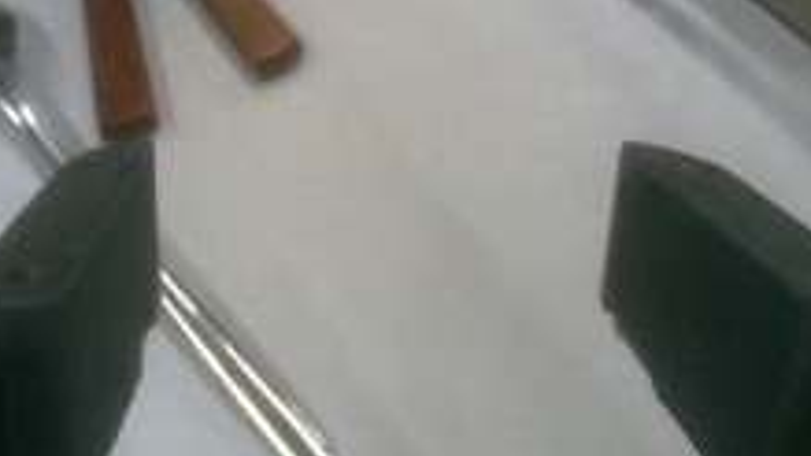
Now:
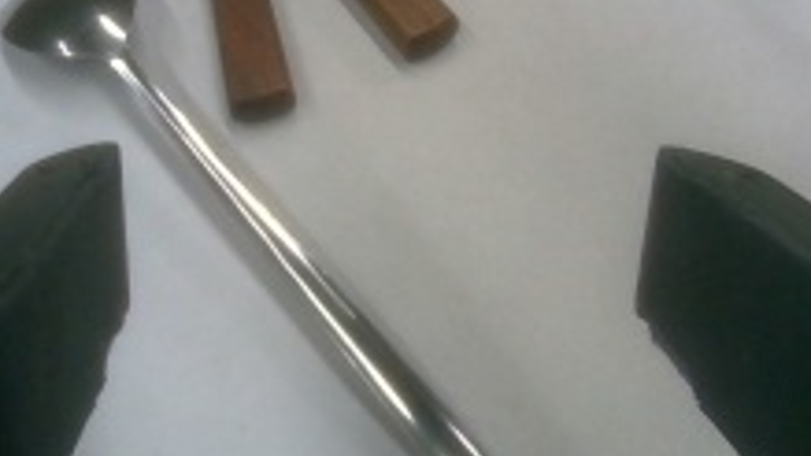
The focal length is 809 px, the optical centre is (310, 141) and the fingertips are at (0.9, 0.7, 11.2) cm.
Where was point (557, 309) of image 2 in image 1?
[379, 296]
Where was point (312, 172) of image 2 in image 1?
[172, 186]
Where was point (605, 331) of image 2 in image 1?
[423, 315]
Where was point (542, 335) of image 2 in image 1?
[365, 318]
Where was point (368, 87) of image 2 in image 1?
[224, 106]
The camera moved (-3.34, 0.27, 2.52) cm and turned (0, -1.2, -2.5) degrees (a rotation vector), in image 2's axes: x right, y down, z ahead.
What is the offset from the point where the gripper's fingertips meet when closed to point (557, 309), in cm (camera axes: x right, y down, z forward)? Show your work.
Same point in image 1: (379, 296)
Lens distortion: small
With the camera's turn undone = (379, 296) rotated by (0, 1.2, 2.5) degrees = (389, 300)
Parallax in x = 389 − 557 = -168 px
Pixels from centre = 389 − 310 = 79 px
Depth = (focal length × move right − pixels from centre × move ahead) / parallax = (809 × (-3.34) − 79 × 2.52) / (-168) = (-2702.06 − 199.08) / (-168) = -2901.14 / (-168) = 17.3 cm
Right of the camera = (x − centre x) × depth / focal length = (557 − 310) × 17.3 / 809 = 5.3 cm
Down from the camera = (y − centre y) × depth / focal length = (309 − 141) × 17.3 / 809 = 3.6 cm
Offset = (right, down, depth) − fingertips = (5.3, 3.6, 17.3) − (0.9, 0.7, 11.2) = (4.4, 2.9, 6.1) cm
Would the fingertips close on that exact spot? no
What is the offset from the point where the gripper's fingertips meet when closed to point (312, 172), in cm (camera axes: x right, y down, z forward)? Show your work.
Same point in image 1: (172, 186)
Lens distortion: small
With the camera's turn undone = (172, 186) rotated by (0, 1.2, 2.5) degrees = (188, 180)
Parallax in x = 188 − 312 = -124 px
Pixels from centre = 188 − 310 = -122 px
Depth = (focal length × move right − pixels from centre × move ahead) / parallax = (809 × (-3.34) − (-122) × 2.52) / (-124) = (-2702.06 − (-307.44)) / (-124) = -2394.62 / (-124) = 19.3 cm
Right of the camera = (x − centre x) × depth / focal length = (312 − 310) × 19.3 / 809 = 0.0 cm
Down from the camera = (y − centre y) × depth / focal length = (172 − 141) × 19.3 / 809 = 0.7 cm
Offset = (right, down, depth) − fingertips = (0.0, 0.7, 19.3) − (0.9, 0.7, 11.2) = (-0.9, 0.0, 8.1) cm
Would the fingertips close on that exact spot? no
